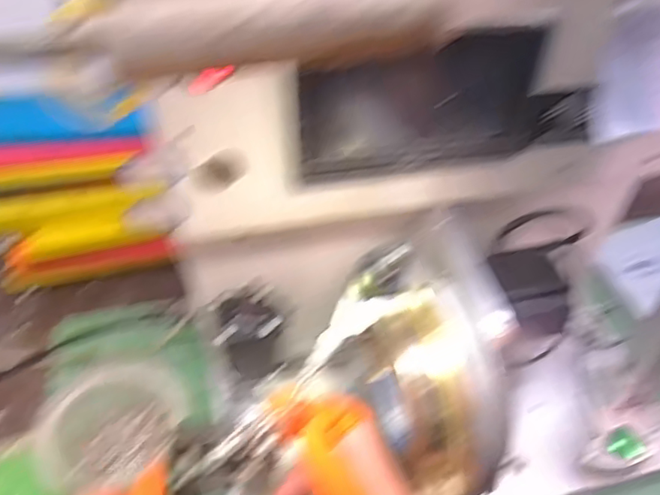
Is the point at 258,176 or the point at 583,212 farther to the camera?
the point at 583,212

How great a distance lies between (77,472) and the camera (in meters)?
0.411

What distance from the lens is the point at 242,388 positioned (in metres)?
0.436

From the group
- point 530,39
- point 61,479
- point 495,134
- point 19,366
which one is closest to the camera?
point 530,39

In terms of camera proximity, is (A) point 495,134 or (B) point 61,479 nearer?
(A) point 495,134

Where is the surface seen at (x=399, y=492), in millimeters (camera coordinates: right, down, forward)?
(35, 123, 290)

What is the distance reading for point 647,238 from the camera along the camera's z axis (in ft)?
2.039

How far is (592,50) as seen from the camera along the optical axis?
0.314 meters

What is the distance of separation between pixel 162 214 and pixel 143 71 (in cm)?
17.9

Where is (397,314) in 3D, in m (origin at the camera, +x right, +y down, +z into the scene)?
(0.048, 0.047, 0.408)

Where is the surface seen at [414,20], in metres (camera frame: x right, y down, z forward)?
(0.022, -0.058, 0.151)

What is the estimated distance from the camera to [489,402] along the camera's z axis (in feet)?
1.416

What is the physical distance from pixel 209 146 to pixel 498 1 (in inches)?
6.35

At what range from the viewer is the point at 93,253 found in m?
0.559

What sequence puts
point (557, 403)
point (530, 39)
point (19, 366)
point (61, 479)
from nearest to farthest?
point (530, 39) < point (61, 479) < point (557, 403) < point (19, 366)

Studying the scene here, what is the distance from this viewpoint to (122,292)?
56.9 centimetres

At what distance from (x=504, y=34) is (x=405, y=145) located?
0.250 feet

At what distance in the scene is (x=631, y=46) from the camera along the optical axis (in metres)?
0.321

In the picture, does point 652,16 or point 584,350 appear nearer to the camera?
point 652,16

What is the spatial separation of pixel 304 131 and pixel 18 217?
1.113 ft

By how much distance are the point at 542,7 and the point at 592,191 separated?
16.2 centimetres

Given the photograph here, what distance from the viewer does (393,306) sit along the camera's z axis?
407 mm

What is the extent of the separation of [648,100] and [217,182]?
0.256 m
